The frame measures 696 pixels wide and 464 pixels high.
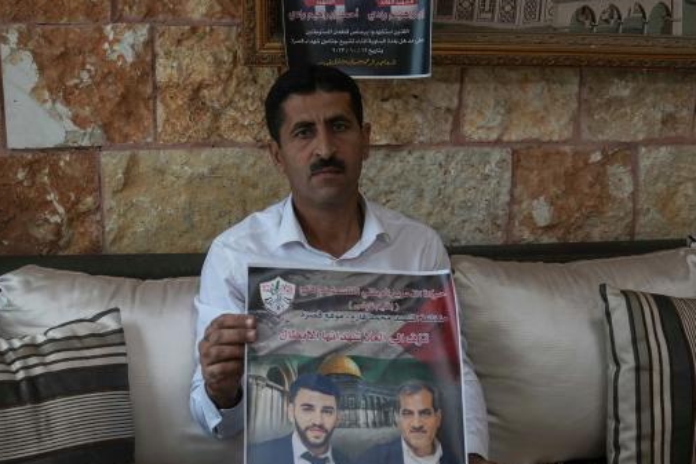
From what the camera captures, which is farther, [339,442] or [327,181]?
[327,181]

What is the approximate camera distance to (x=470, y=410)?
1572 mm

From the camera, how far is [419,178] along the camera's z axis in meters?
2.16

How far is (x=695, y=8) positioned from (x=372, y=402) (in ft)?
4.73

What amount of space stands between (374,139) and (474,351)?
1.98 feet

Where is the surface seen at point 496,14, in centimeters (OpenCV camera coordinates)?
(35, -51, 211)

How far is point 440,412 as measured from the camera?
51.1 inches

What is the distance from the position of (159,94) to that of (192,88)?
8 centimetres

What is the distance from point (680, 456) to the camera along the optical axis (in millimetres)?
1688

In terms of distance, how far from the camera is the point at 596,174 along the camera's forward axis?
2.24 metres

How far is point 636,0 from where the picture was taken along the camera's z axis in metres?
2.16

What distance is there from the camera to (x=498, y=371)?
178 centimetres

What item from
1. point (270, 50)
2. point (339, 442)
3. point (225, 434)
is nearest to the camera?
point (339, 442)

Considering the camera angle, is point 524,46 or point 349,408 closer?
point 349,408

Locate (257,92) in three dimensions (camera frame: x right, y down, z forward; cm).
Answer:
(-21, -33, 207)

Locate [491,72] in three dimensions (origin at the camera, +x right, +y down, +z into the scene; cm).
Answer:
(35, -38, 215)

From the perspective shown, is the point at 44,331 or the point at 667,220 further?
the point at 667,220

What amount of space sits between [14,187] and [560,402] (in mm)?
1317

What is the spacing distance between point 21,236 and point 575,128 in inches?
54.2

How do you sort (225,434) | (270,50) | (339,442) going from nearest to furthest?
(339,442), (225,434), (270,50)

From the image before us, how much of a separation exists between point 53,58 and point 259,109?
0.48 meters

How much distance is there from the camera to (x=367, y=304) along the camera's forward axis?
1.34 metres

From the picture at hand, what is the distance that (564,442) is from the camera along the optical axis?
1806 millimetres
